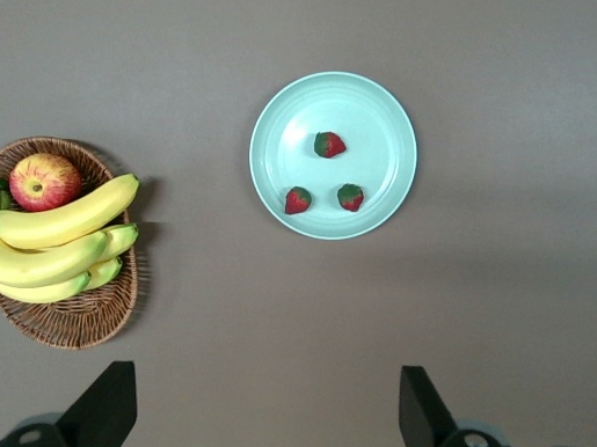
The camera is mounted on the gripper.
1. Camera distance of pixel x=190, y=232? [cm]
58.8
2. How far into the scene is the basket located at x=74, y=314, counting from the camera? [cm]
61.0
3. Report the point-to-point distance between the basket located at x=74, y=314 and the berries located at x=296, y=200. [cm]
34.5
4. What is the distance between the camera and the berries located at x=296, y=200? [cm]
54.2
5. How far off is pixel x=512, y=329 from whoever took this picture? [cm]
58.0
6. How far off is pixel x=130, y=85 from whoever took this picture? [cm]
56.0
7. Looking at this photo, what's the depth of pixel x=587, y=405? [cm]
59.1
